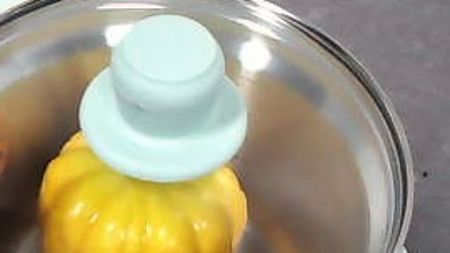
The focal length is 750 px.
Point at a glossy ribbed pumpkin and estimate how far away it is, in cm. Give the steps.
Position in the image: (142, 245)
Edges: (40, 208), (230, 251)
Apparent size = √((230 - 40)² + (251 - 208)²) = 195 px
Actual size ≈ 7.3 cm
Depth = focal length × actual size / apparent size = 750 × 7.3 / 195 = 28.1 cm
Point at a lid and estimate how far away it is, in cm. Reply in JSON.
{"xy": [319, 165], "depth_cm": 26.5}
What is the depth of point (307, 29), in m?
0.26
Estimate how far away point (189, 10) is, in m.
0.27
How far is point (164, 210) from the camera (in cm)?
27.0
